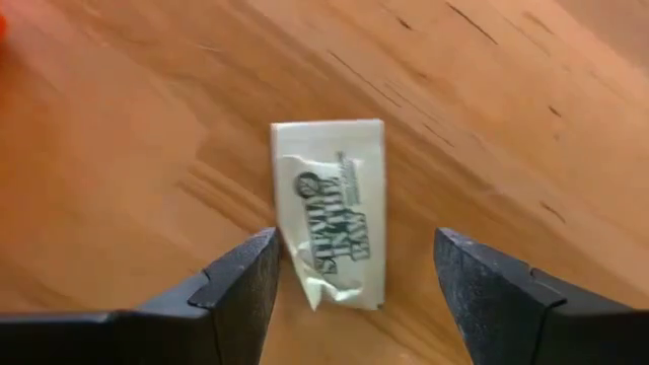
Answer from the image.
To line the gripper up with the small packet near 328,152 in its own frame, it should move 0.01 meters to the left and 0.03 meters up.
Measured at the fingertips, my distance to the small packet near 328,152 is 0.03 meters.
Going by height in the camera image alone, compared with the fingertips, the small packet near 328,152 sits higher.
